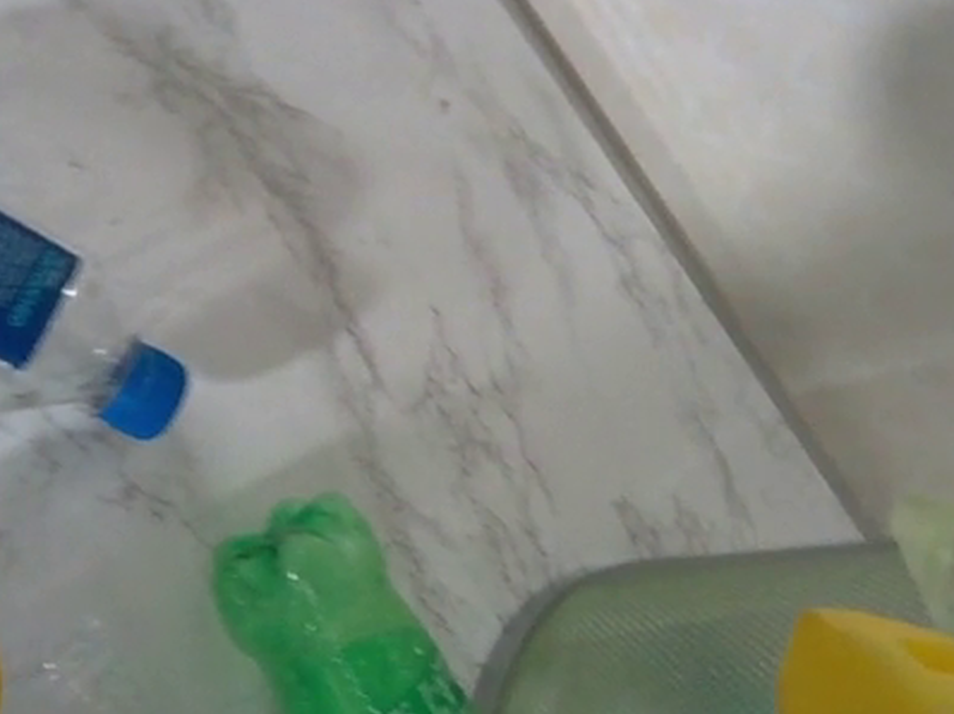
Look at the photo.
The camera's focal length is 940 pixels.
Turn this picture through a full turn: is the blue cap at (x=149, y=379) then on the right or left of it?
left
Suppose the green bottle at (x=363, y=684) slid a tiny bit left within the picture. Would its on-screen distance from the blue cap at (x=149, y=379) grow?
no
